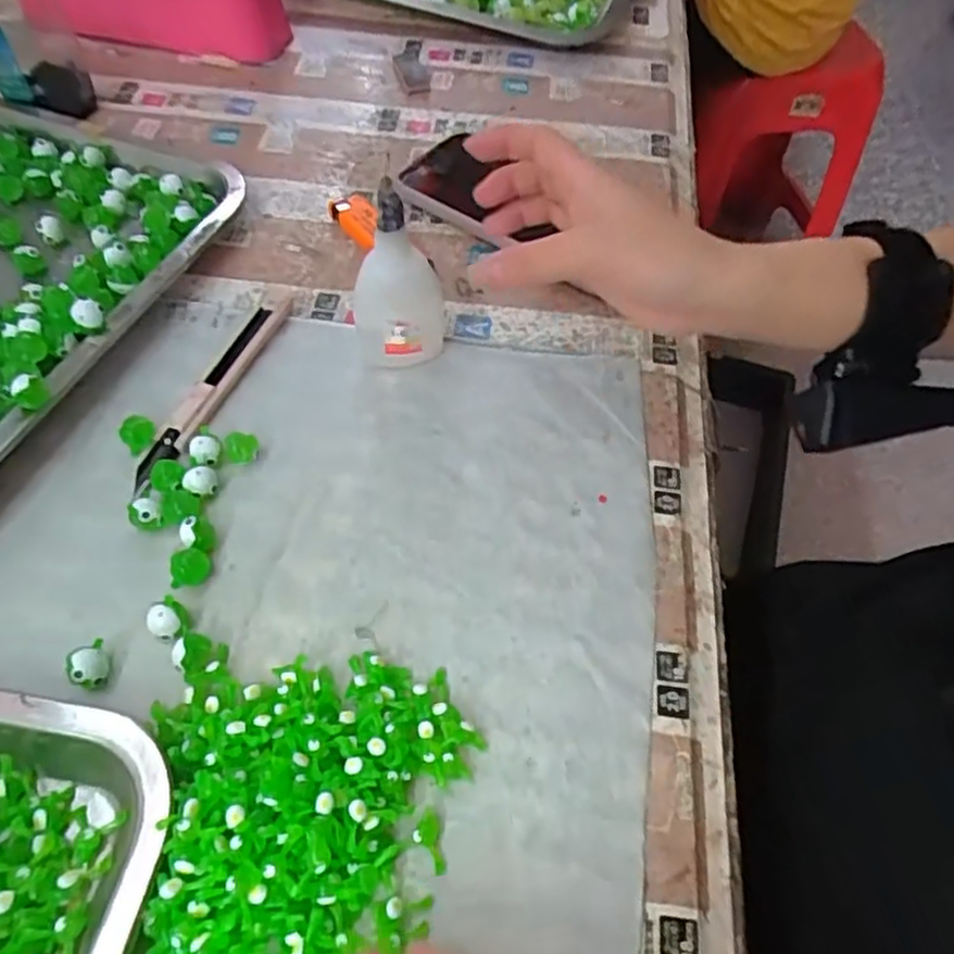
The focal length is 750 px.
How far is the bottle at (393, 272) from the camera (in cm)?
36.6
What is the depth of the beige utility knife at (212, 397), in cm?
37.9
